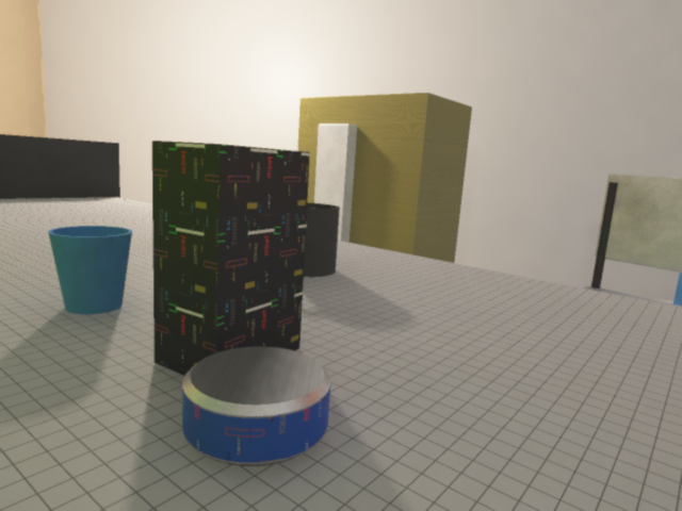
Prompt: How far does the cup at x=91, y=266 sit from the can at x=255, y=406? I need it in cm.
Response: Roughly 28 centimeters.

Prompt: For my depth test, please say which of the cup at x=91, y=266 and the box at x=226, y=249 is the farther object.
Response: The cup sits farther back.

Prompt: What's the range from the camera to the can at x=255, y=406? I need it in cm.
Response: Around 24 centimeters.

Prompt: distance camera the spot at pixel x=163, y=272
I need it in cm.
Response: Roughly 34 centimeters from the viewpoint.

Prompt: Depth of the spot at pixel x=268, y=181 from the viewer? I need it in cm.
Response: 34 centimeters from the camera.

Prompt: What's the depth to the spot at pixel x=228, y=383? I need it in cm.
Response: Approximately 26 centimeters.

Prompt: Can you estimate how far the box at x=226, y=249 is from the spot at pixel x=268, y=181? I need it in cm.
Response: Around 6 centimeters, point to point.

Prompt: Estimate the camera's range to the spot at pixel x=255, y=248. I need it in cm.
Response: About 34 centimeters.

